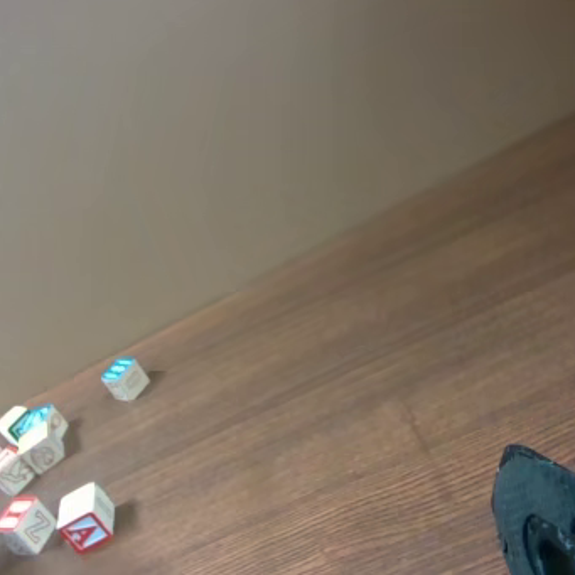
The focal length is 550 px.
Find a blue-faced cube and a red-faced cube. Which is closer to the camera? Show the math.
Blue-faced cube: pixel (125, 380), depth ≈ 54.0 cm
Red-faced cube: pixel (24, 525), depth ≈ 41.1 cm
Compare the depths: 41.1 < 54.0
Closer: red-faced cube
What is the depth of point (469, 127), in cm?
60.0
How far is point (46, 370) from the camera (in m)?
0.666
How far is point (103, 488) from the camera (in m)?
0.442
